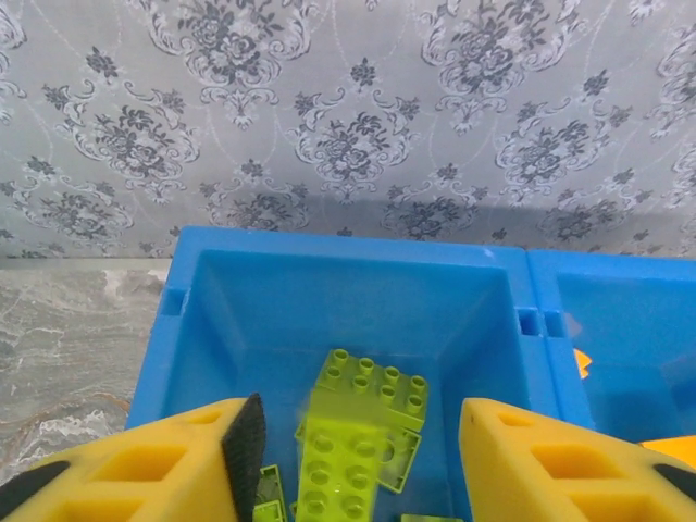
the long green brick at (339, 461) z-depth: 0.222 meters.
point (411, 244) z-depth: 0.187 meters.
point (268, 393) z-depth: 0.255 meters.
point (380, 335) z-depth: 0.245 meters.
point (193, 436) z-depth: 0.071 meters.
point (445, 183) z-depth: 0.266 meters.
